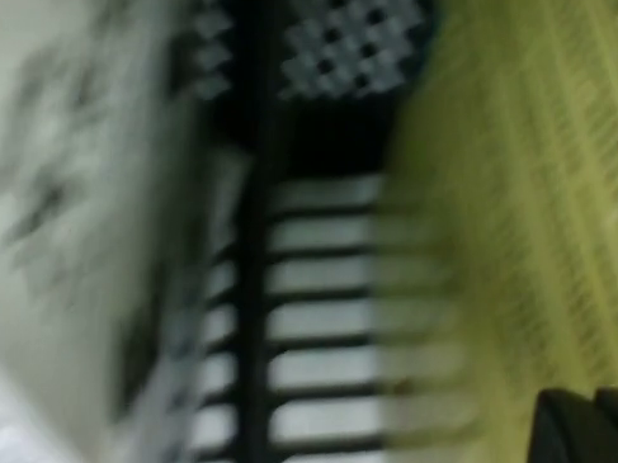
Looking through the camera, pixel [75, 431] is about 6.1 inches away.
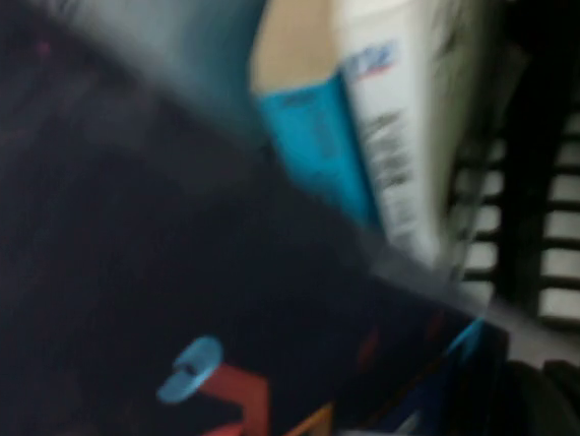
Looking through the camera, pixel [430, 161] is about 6.4 inches away.
